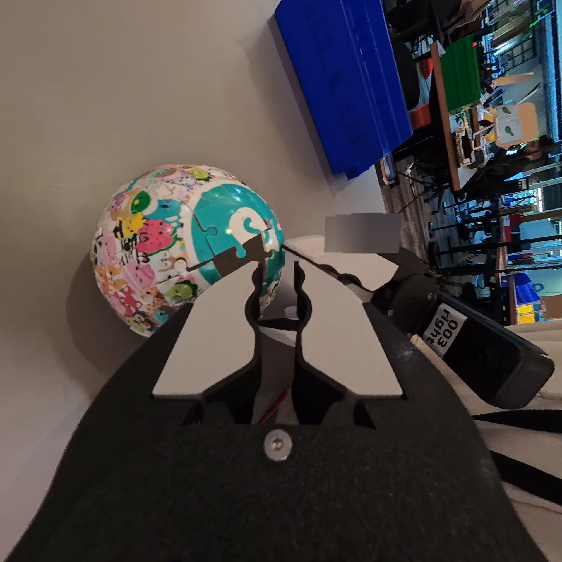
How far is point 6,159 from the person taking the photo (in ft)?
0.529

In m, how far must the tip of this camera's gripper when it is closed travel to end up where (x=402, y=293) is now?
0.112

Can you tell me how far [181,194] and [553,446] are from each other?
381 millimetres

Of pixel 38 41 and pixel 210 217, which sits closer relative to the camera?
pixel 210 217

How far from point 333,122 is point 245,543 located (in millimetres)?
495

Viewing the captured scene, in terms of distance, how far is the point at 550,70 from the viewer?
400.6 cm

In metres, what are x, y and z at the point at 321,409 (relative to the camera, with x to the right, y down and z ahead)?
(0.013, 0.040, 0.073)

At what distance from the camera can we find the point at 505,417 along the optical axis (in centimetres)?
25.3

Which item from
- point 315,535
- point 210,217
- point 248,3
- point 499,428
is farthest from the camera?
point 248,3

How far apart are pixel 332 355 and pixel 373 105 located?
2.068 feet

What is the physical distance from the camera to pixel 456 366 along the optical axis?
17.3cm

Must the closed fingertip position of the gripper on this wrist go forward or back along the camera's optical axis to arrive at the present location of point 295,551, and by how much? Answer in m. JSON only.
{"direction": "back", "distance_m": 0.106}

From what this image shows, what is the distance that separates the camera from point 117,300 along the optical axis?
0.426ft

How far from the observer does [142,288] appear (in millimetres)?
122

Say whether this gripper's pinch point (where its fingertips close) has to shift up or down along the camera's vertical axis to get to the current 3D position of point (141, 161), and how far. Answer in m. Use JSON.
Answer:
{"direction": "up", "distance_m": 0.103}

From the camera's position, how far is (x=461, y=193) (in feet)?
10.587

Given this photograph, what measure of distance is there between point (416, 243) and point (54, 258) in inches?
138.44

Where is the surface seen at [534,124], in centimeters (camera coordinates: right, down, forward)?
(187.8, -115.5, 174.4)

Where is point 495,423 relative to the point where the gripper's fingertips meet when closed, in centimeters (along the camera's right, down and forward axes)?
(23.6, 16.6, 11.5)

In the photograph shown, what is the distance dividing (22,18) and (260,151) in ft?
0.739

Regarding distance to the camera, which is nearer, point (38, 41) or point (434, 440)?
point (434, 440)

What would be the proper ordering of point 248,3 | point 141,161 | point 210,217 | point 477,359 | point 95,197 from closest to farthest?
point 210,217 → point 477,359 → point 95,197 → point 141,161 → point 248,3

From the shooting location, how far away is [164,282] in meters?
0.118

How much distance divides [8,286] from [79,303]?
39mm

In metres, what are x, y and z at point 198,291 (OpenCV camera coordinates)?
(-0.043, 0.006, 0.123)

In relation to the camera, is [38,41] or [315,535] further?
[38,41]

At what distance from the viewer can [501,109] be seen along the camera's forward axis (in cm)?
186.8
